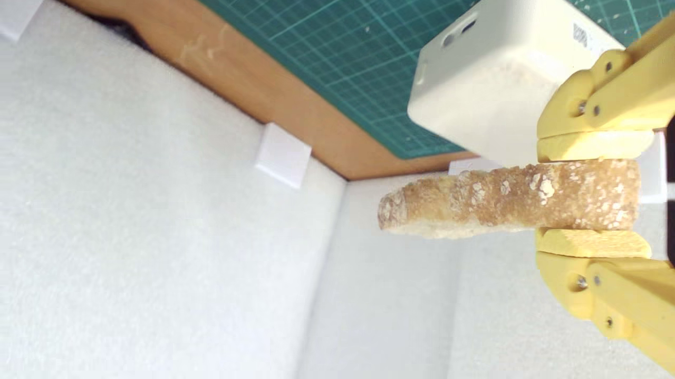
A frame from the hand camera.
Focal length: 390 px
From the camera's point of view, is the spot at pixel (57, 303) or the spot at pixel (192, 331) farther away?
the spot at pixel (192, 331)
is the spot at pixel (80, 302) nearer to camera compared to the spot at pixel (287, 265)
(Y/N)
Y
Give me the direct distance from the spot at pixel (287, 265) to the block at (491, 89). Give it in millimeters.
around 387 mm
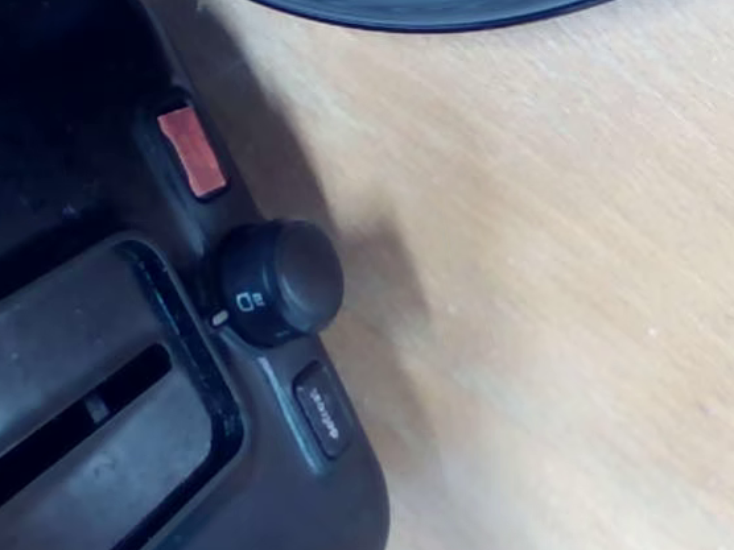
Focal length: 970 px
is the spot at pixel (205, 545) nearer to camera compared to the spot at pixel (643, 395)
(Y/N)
Y
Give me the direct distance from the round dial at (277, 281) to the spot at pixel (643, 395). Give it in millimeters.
around 143 mm
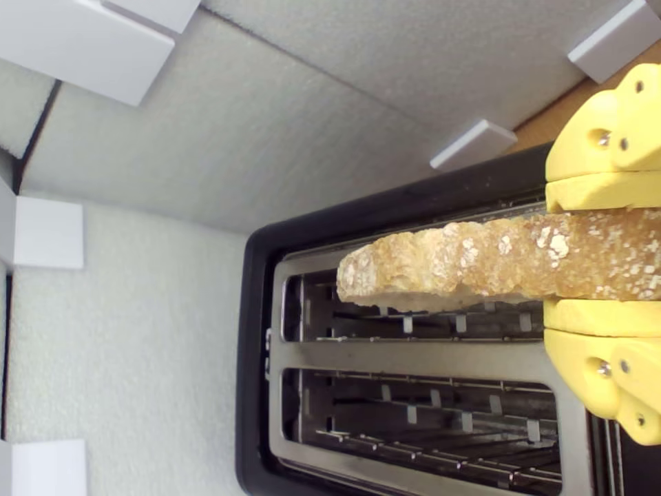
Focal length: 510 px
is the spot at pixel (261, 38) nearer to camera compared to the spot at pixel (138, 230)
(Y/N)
Y
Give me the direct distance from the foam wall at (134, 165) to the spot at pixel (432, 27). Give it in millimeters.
around 329 mm
